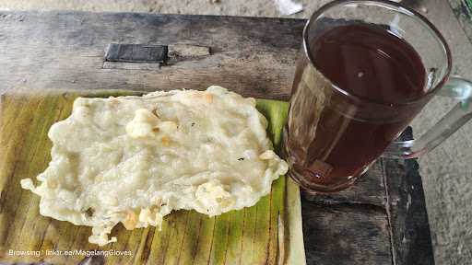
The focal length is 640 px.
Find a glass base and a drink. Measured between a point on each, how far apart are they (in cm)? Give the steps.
Glass base: at (321, 188), depth: about 43.5 cm
Drink: at (342, 116), depth: about 36.6 cm
Gap across the image: about 4.7 cm
Depth gap = 43.5 - 36.6 = 6.9 cm
Total distance = sqrt(gap across the image^2 + depth gap^2) = sqrt(4.7^2 + 6.9^2) = 8.3 cm
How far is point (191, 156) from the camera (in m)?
0.419
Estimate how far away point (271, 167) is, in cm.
42.7
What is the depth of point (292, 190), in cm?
43.0
